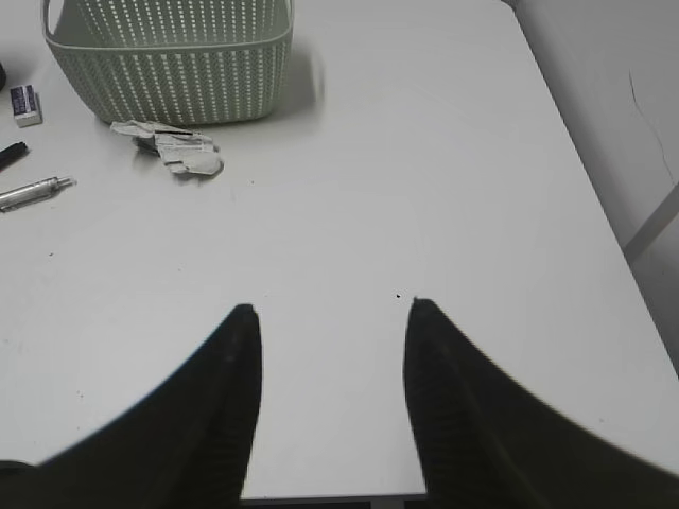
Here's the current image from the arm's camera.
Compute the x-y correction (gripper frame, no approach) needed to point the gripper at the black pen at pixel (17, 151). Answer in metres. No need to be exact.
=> 0.27 metres left, 0.05 metres down
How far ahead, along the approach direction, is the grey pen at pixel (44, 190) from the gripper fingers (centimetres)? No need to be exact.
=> 31 centimetres
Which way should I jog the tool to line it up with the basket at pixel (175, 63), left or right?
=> left
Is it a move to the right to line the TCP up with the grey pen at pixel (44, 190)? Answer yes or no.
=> no
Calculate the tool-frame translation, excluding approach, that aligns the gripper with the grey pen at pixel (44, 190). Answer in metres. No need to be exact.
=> 0.23 metres left, 0.07 metres down
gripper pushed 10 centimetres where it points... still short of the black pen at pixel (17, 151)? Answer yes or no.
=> yes
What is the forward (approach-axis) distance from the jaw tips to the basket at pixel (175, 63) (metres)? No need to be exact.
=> 0.35 metres
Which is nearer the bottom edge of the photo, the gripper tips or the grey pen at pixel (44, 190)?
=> the gripper tips
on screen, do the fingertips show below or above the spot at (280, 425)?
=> above
